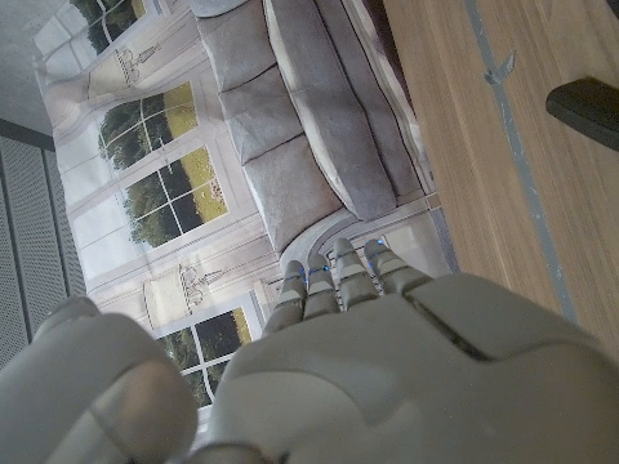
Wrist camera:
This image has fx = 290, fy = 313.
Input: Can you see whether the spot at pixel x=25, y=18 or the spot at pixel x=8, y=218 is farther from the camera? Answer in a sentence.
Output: That would be the spot at pixel x=8, y=218.
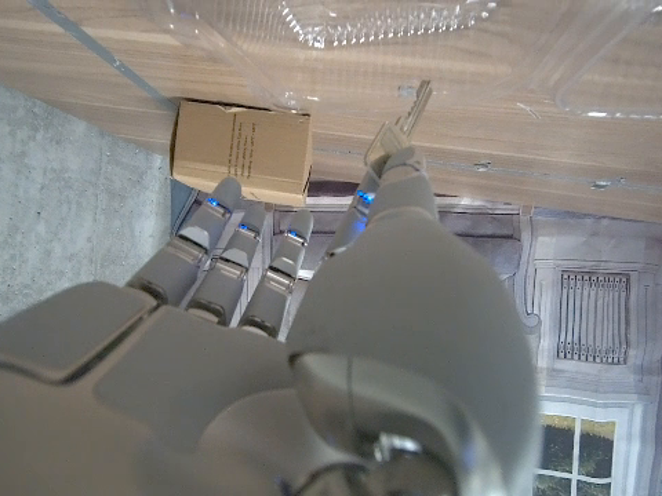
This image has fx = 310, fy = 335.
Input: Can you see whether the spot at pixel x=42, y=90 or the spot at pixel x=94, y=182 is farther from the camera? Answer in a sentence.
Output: That would be the spot at pixel x=94, y=182.
